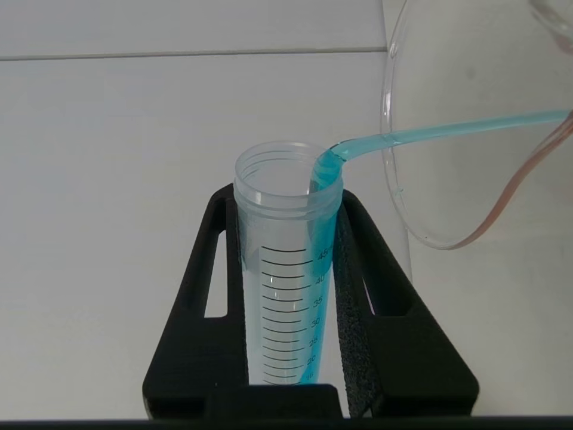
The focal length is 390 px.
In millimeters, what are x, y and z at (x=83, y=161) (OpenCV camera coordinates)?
(-197, -52, 355)

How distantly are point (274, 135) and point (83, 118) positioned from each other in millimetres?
189

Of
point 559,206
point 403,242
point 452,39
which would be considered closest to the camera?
point 559,206

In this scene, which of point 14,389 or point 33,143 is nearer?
point 14,389

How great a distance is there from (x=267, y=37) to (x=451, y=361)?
1.301ft

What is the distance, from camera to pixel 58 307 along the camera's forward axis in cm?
33.1

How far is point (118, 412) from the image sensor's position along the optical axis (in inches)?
12.92

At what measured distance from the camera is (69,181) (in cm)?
35.0

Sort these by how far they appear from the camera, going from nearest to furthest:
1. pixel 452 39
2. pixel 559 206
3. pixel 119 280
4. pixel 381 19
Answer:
pixel 559 206, pixel 452 39, pixel 119 280, pixel 381 19

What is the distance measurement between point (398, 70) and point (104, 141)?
0.991 ft

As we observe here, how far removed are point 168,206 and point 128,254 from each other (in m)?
0.058

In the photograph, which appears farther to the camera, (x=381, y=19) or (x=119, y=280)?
(x=381, y=19)

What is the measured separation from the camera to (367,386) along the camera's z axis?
7.3cm

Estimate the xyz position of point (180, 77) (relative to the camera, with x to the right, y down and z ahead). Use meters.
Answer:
(-0.108, -0.140, 0.382)

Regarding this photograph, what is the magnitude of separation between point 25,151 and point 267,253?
13.64 inches

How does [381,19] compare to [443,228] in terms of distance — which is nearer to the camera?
[443,228]

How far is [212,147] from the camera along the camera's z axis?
0.377 m

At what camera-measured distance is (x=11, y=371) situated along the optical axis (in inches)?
12.49

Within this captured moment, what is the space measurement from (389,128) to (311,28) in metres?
0.135

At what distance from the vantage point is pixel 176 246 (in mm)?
357

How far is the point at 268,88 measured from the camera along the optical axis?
0.394m

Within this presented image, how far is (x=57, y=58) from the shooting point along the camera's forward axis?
1.210ft

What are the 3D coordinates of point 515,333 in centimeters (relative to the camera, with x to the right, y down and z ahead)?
(14.5, 7.5, 25.7)
